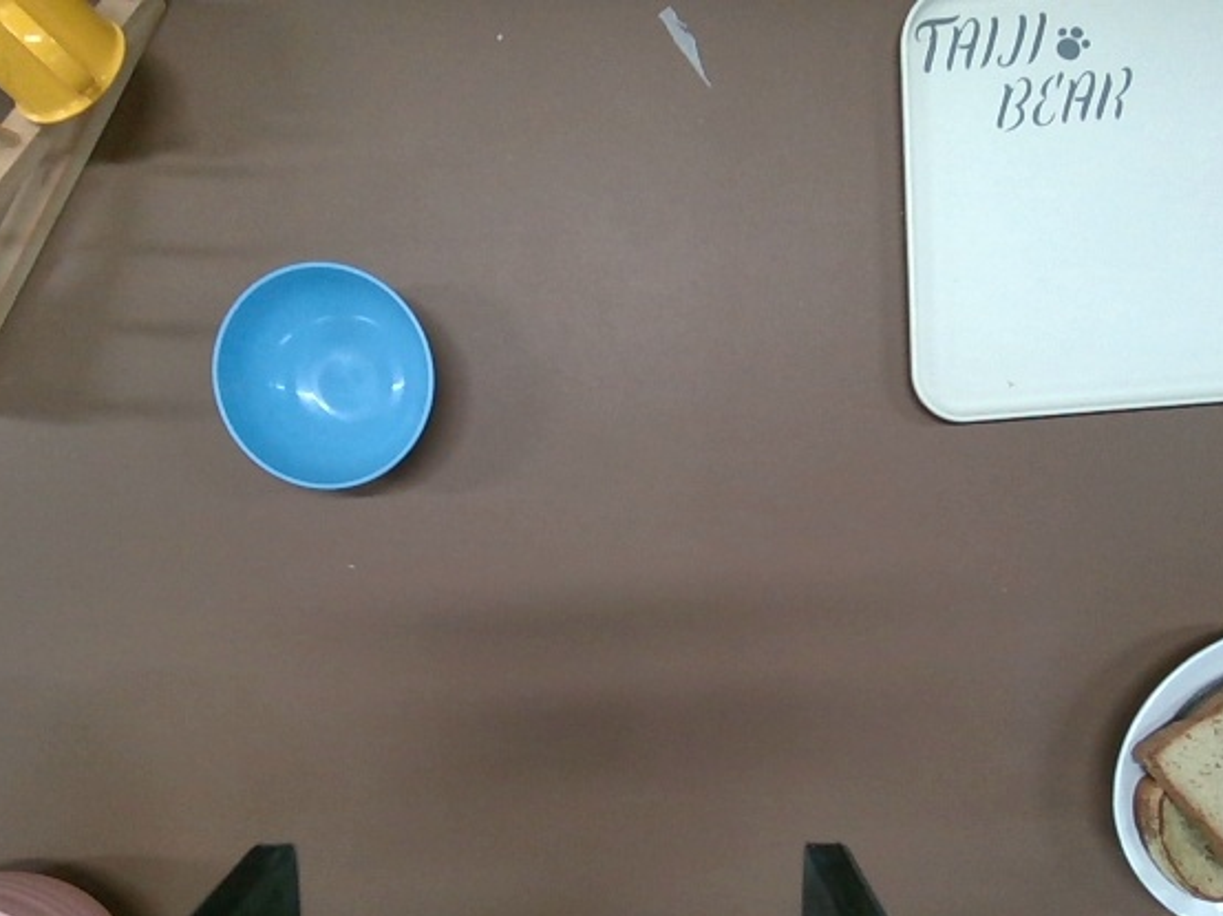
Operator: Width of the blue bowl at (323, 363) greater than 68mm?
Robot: Yes.
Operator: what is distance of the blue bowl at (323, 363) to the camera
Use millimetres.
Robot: 552
